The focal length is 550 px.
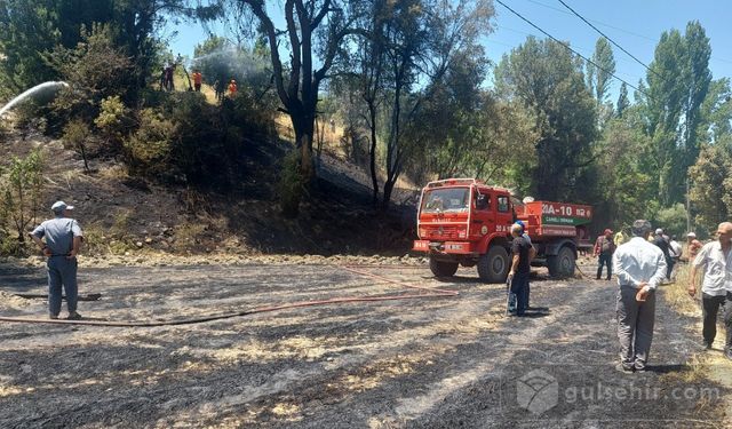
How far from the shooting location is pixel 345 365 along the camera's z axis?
6.36m

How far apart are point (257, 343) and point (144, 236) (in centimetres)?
1246

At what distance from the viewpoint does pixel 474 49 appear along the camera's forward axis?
25.4 meters

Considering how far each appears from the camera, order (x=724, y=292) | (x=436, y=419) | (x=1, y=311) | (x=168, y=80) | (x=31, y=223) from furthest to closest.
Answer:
(x=168, y=80) > (x=31, y=223) > (x=1, y=311) > (x=724, y=292) > (x=436, y=419)

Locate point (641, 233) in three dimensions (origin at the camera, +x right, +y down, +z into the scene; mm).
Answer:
(3275, 231, 6535)

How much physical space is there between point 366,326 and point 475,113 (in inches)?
780

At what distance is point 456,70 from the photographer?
25.3 metres

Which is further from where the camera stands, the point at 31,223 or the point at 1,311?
the point at 31,223

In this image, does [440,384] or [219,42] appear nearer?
[440,384]

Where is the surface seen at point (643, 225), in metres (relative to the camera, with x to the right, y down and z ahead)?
(3.30, 0.14, 6.53)

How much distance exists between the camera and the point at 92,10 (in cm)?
2312

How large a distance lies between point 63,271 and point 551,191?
34.8 meters

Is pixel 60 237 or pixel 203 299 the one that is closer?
pixel 60 237

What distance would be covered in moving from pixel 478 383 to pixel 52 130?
72.2ft

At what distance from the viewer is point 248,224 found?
21.0 metres

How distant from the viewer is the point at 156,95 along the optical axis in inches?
914

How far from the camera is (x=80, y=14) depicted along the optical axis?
23078mm

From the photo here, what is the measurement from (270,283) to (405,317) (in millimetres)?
4650

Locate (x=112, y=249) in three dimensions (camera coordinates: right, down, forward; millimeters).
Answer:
(-7810, 1093, 16922)

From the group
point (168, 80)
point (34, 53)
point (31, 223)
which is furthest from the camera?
point (168, 80)

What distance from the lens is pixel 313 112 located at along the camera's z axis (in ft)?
82.5

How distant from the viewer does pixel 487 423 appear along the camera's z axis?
476 cm

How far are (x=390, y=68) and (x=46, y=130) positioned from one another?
14.8 meters
